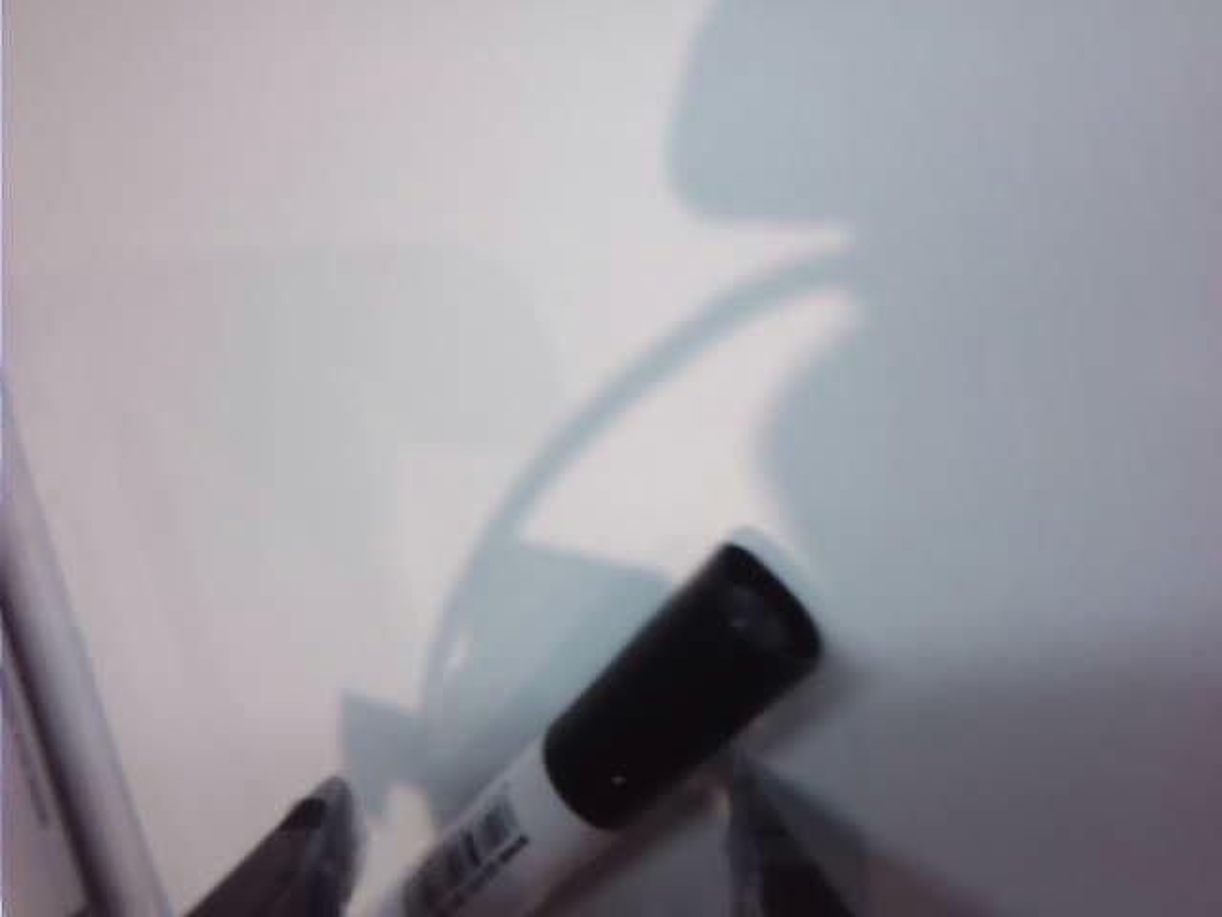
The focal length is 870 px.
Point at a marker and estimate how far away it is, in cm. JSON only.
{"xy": [732, 639], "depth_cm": 9.1}
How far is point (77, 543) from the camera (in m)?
0.154
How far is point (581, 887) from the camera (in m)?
0.114
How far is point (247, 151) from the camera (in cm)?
12.5
